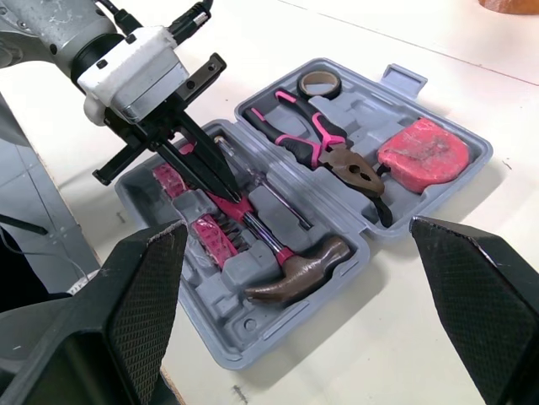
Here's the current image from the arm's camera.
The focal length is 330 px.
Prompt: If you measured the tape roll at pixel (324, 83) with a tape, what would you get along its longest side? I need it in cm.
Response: 4.4 centimetres

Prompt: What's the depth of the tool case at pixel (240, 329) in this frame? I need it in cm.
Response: 21.0 centimetres

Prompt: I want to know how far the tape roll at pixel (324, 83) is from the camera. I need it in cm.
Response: 34.4 centimetres

